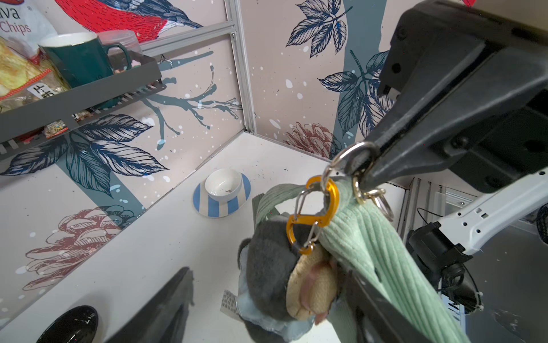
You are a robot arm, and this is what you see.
> Can you tell me which is farther away, the spot at pixel (124, 50) or the spot at pixel (346, 217)?
spot at pixel (124, 50)
> In this image, which is closer: the spot at pixel (326, 34) or the spot at pixel (412, 137)?
spot at pixel (412, 137)
> Which sits closer to the camera, the spot at pixel (295, 13) or the spot at pixel (100, 17), in this frame?
spot at pixel (100, 17)
> Where along the depth axis is the spot at pixel (114, 167), counting from the camera in centimeters? Just the number.
59.3
> Measure how far the spot at pixel (295, 13) and the spot at pixel (412, 137) are from each other. (in centimeters) Just the number.
67.7
